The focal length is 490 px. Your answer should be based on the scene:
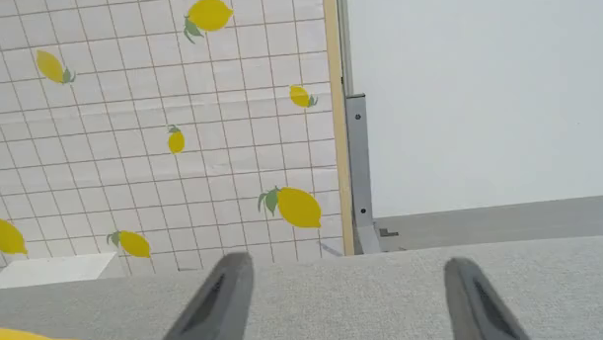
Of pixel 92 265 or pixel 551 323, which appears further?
pixel 92 265

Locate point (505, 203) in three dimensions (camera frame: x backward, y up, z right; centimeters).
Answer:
(-113.3, -7.9, 48.8)

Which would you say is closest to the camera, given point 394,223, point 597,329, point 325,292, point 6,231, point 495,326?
point 495,326

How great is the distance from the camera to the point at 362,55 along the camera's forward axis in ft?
3.374

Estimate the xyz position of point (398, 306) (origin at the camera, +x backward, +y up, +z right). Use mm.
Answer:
(-347, -101, 71)

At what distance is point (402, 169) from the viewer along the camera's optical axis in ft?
3.635

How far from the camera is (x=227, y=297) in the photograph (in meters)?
0.091

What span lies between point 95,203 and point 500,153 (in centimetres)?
86.6

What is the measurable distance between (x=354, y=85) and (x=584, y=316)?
2.584 ft

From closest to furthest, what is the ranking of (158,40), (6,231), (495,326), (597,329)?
(495,326), (597,329), (158,40), (6,231)

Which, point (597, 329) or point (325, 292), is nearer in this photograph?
point (597, 329)

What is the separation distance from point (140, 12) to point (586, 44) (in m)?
0.870

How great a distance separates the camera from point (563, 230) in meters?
1.138

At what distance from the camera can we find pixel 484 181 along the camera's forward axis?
1113 millimetres

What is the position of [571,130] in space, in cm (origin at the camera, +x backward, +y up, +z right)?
(-106.7, 8.8, 60.5)

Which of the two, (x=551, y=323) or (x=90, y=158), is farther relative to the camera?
(x=90, y=158)

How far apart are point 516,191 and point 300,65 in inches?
24.07

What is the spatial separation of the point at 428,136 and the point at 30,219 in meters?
0.841

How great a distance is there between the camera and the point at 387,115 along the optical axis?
1067 millimetres

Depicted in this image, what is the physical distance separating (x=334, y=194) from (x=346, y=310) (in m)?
0.593

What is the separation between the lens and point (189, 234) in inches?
38.54

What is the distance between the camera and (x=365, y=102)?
3.443ft

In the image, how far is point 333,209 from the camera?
0.950m
